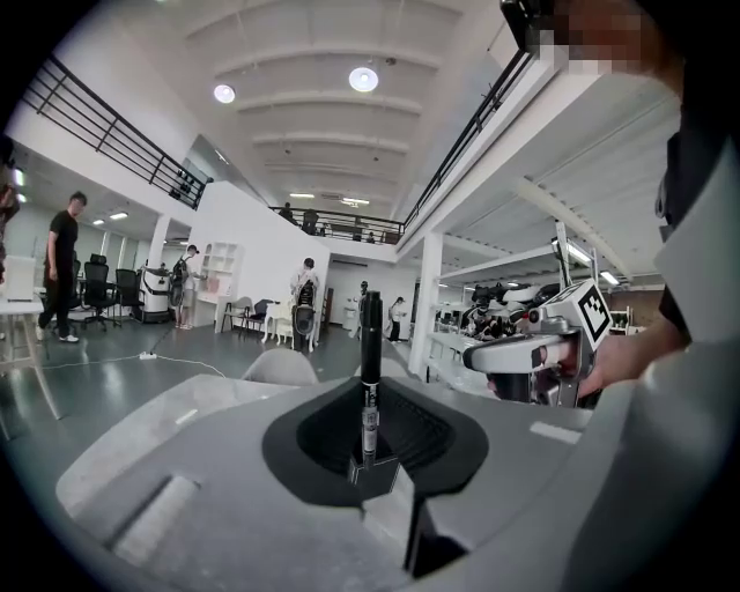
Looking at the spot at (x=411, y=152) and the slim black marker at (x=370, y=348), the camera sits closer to the slim black marker at (x=370, y=348).
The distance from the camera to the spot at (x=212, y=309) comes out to 3.08 m.
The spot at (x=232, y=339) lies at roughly 2.77 m from the camera.
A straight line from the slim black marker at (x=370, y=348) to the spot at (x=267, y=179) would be 8.96 m long.
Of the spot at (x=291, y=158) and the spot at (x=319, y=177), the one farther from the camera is the spot at (x=319, y=177).
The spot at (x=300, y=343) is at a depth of 2.89 m.
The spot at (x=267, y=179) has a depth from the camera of 6.14 m.
